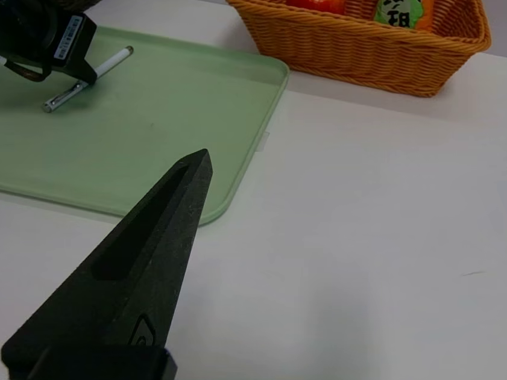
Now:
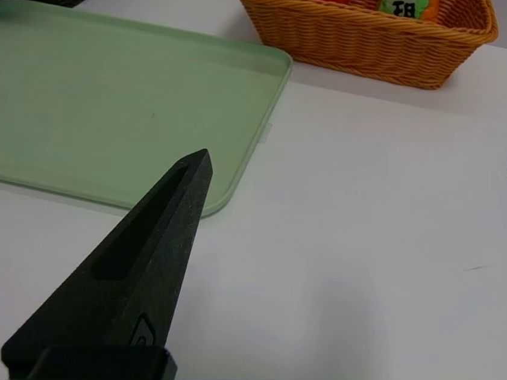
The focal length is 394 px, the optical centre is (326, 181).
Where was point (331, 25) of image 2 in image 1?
[327, 35]
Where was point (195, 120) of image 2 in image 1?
[193, 129]
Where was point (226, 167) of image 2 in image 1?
[224, 175]
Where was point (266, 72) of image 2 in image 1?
[263, 81]
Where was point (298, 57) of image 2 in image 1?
[295, 66]
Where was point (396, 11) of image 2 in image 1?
[391, 20]
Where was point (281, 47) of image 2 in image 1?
[277, 56]
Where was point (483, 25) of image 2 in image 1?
[477, 34]
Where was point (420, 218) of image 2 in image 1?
[416, 225]
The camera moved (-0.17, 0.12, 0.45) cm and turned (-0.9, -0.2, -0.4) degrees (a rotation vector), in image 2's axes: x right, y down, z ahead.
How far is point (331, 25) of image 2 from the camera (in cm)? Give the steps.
In image 1: (327, 35)
Lens distortion: small
Corrected for the turn = (327, 35) rotated by (0.9, 0.2, 0.4) degrees = (329, 28)
Parallax in y = 28 - 25 = 3 px, too small to triangulate
Estimated depth: about 41.7 cm
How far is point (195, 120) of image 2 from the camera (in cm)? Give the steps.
In image 1: (193, 129)
Lens distortion: small
Corrected for the turn = (193, 129) rotated by (0.9, 0.2, 0.4) degrees = (195, 122)
Parallax in y = 122 - 120 = 2 px, too small to triangulate
Estimated depth: about 37.1 cm
